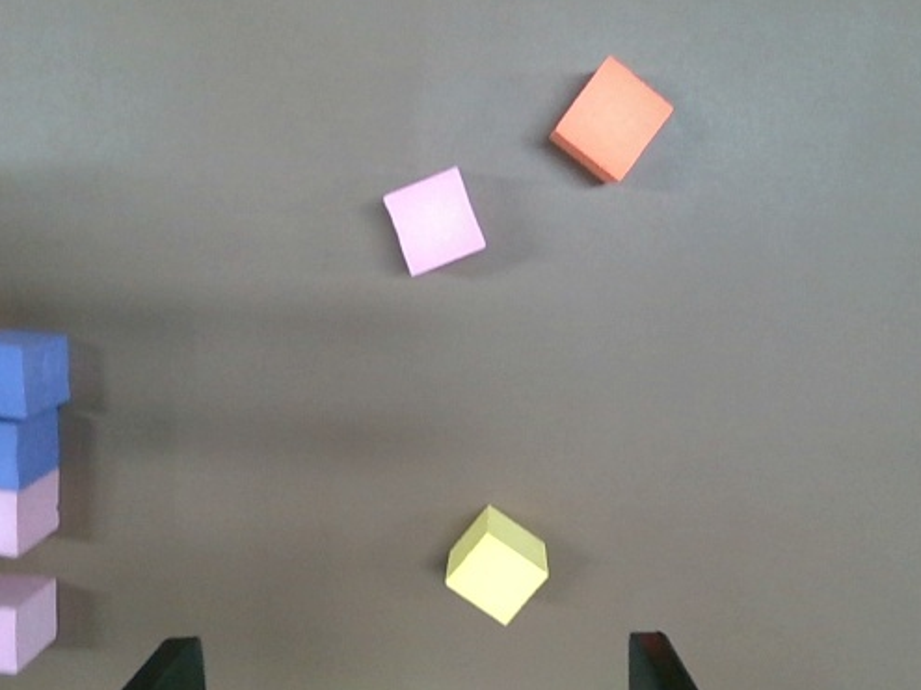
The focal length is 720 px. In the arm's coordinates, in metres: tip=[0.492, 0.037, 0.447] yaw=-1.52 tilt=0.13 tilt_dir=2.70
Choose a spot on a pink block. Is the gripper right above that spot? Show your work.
Pink block: at (430, 212)
Where the gripper would land: (481, 330)
Offset right in the picture: about -0.034 m
Offset up in the picture: about 0.096 m
Picture right, in the arm's axes = (cos(yaw), sin(yaw)) = (cos(-1.52), sin(-1.52)) = (0.051, -0.999)
Picture up, in the arm's axes = (-sin(yaw), cos(yaw)) = (0.999, 0.051)
Move = offset right * picture right + offset up * picture up = -0.034 * (0.051, -0.999) + 0.096 * (0.999, 0.051) = (0.094, 0.039) m
New position = tip + move = (0.492, 0.037) + (0.094, 0.039) = (0.586, 0.076) m
Distance to move = sqrt(0.094^2 + 0.039^2) = 0.102 m
Lined up (within 0.02 m)? 0.102 >= 0.02, so no
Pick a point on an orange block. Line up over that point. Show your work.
Orange block: at (616, 116)
Where the gripper would land: (481, 330)
Offset right in the picture: about 0.097 m
Offset up in the picture: about 0.160 m
Picture right, in the arm's axes = (cos(yaw), sin(yaw)) = (cos(-1.52), sin(-1.52)) = (0.051, -0.999)
Picture up, in the arm's axes = (-sin(yaw), cos(yaw)) = (0.999, 0.051)
Move = offset right * picture right + offset up * picture up = 0.097 * (0.051, -0.999) + 0.160 * (0.999, 0.051) = (0.165, -0.089) m
New position = tip + move = (0.492, 0.037) + (0.165, -0.089) = (0.657, -0.052) m
Distance to move = sqrt(0.165^2 + (-0.089)^2) = 0.187 m
Lined up to begin with (within 0.02 m)? 0.187 >= 0.02, so no
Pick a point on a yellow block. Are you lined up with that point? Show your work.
Yellow block: at (495, 571)
Where the gripper would land: (481, 330)
Offset right in the picture: about 0.012 m
Offset up in the picture: about -0.193 m
Picture right, in the arm's axes = (cos(yaw), sin(yaw)) = (cos(-1.52), sin(-1.52)) = (0.051, -0.999)
Picture up, in the arm's axes = (-sin(yaw), cos(yaw)) = (0.999, 0.051)
Move = offset right * picture right + offset up * picture up = 0.012 * (0.051, -0.999) + (-0.193) * (0.999, 0.051) = (-0.192, -0.022) m
New position = tip + move = (0.492, 0.037) + (-0.192, -0.022) = (0.300, 0.015) m
Distance to move = sqrt((-0.192)^2 + (-0.022)^2) = 0.193 m
Lined up (within 0.02 m)? 0.193 >= 0.02, so no
